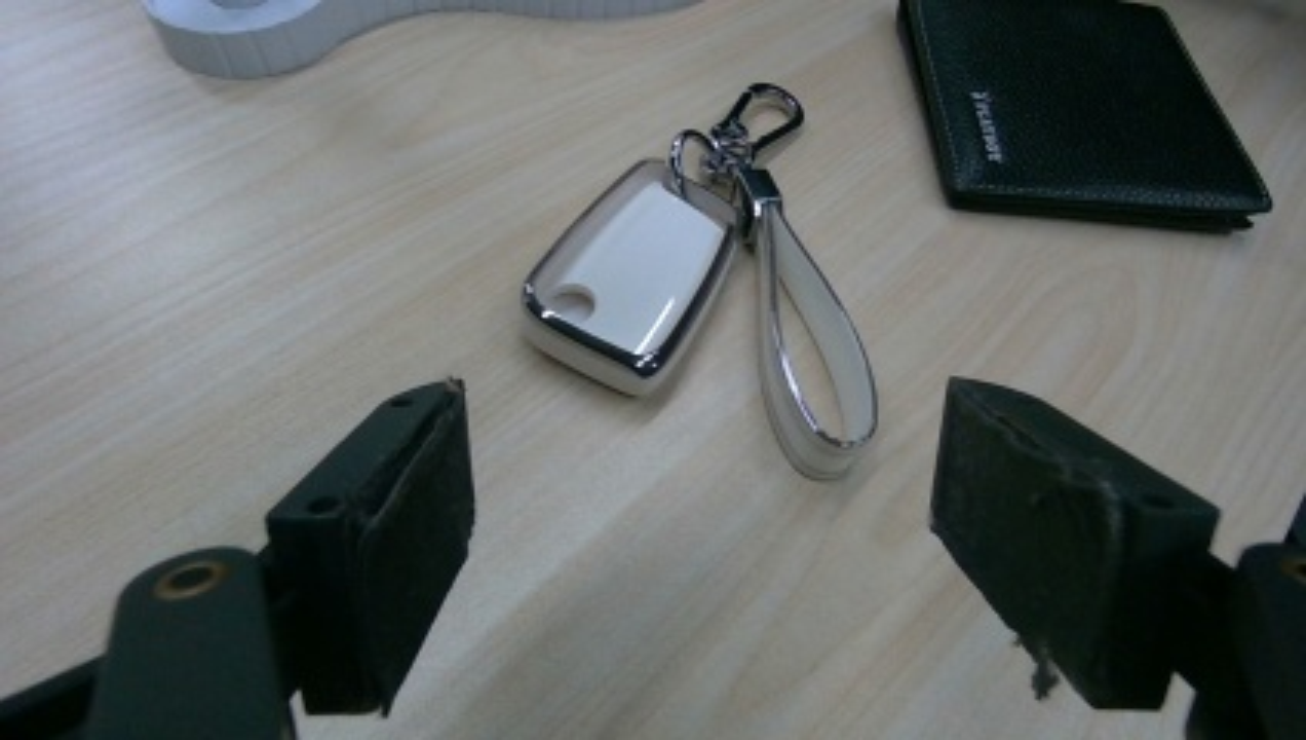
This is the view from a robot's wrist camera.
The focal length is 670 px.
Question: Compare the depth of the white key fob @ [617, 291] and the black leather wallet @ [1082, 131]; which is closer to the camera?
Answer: the white key fob

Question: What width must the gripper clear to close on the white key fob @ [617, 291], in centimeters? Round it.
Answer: about 4 cm

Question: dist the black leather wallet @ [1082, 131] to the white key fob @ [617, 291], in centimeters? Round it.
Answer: about 16 cm

